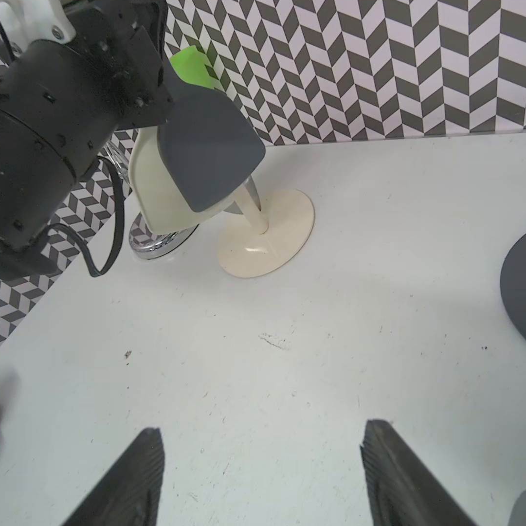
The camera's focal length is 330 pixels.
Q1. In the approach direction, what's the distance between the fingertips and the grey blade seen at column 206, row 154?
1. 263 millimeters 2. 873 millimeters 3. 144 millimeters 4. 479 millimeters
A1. 1

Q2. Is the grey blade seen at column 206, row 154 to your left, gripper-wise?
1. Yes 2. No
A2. 1

